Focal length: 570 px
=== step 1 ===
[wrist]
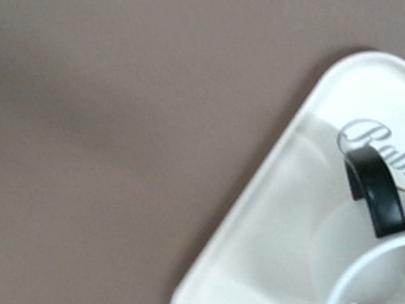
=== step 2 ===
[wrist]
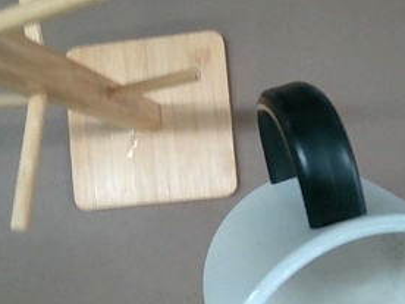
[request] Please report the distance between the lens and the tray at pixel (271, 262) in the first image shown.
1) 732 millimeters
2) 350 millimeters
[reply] 2
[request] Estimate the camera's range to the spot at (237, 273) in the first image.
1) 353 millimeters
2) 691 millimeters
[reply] 1
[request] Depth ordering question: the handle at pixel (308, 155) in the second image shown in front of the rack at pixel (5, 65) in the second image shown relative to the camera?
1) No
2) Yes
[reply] 2
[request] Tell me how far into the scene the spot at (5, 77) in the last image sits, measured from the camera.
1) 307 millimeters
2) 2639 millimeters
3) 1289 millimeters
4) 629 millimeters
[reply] 1
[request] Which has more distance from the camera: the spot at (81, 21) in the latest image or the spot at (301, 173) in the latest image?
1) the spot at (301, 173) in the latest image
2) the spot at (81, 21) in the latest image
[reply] 2
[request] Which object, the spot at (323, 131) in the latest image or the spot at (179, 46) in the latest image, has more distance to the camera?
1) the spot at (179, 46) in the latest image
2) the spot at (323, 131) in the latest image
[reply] 1
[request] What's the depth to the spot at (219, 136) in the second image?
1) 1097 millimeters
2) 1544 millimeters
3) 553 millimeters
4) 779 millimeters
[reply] 3
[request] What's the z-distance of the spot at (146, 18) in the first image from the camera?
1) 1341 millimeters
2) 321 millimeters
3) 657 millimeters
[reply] 2
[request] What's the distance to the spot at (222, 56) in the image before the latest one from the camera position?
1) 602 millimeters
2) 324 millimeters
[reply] 2
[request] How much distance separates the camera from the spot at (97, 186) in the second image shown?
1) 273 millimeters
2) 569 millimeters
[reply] 2
